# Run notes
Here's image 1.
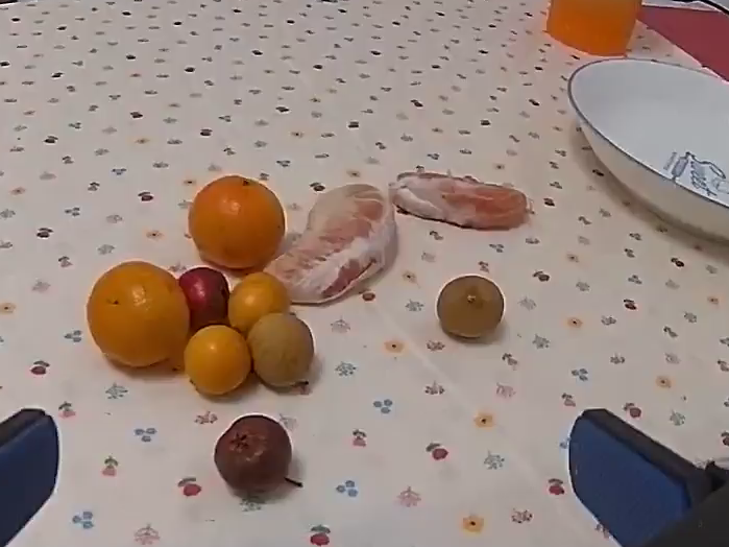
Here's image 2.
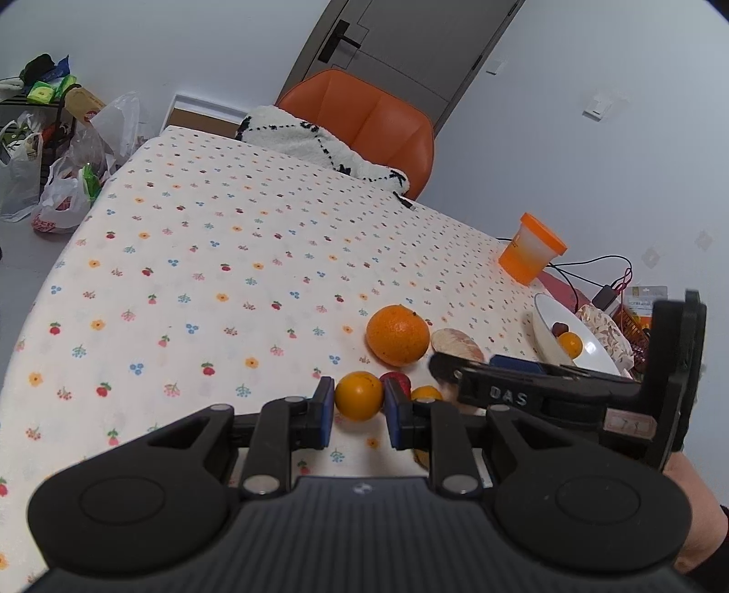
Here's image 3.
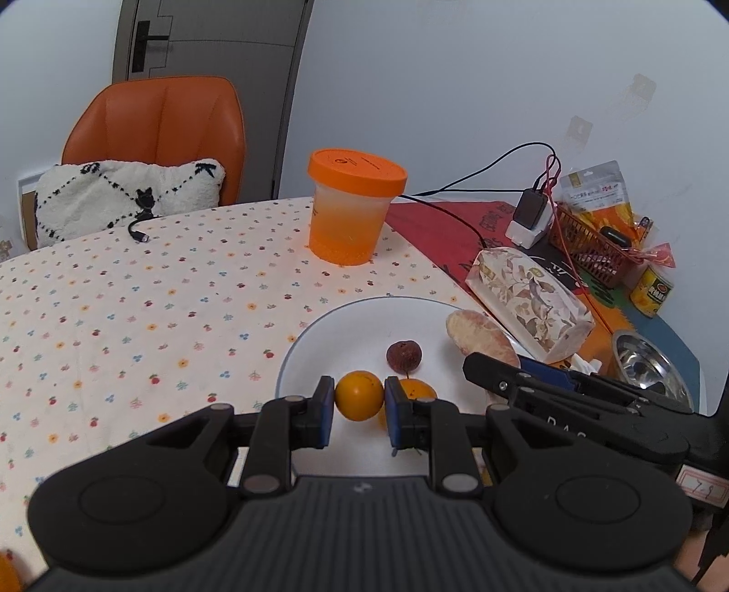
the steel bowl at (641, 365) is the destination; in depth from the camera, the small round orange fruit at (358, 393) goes farther
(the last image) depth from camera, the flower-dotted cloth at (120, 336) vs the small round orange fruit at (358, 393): farther
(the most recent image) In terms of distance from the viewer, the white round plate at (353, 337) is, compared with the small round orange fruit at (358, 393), farther.
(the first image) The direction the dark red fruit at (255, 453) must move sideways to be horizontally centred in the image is right.
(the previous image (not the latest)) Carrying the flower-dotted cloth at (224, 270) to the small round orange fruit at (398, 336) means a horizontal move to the right in the frame.
